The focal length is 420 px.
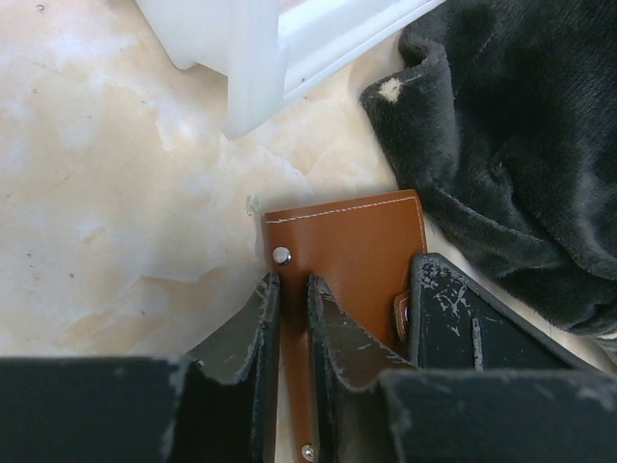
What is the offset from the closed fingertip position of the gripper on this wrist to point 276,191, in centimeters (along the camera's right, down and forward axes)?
(-0.7, -3.4, 0.6)

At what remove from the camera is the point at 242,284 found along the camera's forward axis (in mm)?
147

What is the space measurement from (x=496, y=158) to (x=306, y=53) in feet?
0.36

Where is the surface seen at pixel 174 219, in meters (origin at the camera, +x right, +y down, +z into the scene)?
(-0.043, -0.004, 0.132)

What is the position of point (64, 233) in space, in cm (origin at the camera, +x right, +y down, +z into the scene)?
(-6.8, 0.1, 11.3)

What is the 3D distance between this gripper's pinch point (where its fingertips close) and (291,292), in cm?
0.7

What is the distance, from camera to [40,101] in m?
0.11

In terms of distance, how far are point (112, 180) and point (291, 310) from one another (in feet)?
0.25

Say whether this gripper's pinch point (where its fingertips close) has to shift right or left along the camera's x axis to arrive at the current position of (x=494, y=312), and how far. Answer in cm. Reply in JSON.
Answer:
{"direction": "right", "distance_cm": 7.1}

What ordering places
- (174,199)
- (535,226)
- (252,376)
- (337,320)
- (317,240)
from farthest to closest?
(535,226), (317,240), (174,199), (337,320), (252,376)

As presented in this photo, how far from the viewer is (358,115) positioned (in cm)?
18.1

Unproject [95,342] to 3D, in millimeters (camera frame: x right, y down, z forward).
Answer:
(-62, 32, 118)

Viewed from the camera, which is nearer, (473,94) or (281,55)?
(281,55)

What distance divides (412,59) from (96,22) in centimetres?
13.2

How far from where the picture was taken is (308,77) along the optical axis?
0.12 m

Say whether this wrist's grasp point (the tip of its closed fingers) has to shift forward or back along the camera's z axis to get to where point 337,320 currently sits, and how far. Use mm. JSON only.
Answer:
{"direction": "back", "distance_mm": 49}

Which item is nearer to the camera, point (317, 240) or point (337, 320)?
point (337, 320)

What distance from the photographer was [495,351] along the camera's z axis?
0.470ft

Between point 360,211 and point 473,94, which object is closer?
point 360,211

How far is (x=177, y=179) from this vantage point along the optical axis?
0.434 ft

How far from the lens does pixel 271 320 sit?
0.10 meters

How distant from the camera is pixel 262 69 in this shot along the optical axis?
100 millimetres

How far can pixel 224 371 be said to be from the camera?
0.07m

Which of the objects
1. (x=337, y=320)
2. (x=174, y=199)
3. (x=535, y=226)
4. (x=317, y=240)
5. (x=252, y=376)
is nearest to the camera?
(x=252, y=376)

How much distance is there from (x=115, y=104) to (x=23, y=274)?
54 mm

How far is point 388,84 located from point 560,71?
7.0cm

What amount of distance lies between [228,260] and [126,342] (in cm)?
4.1
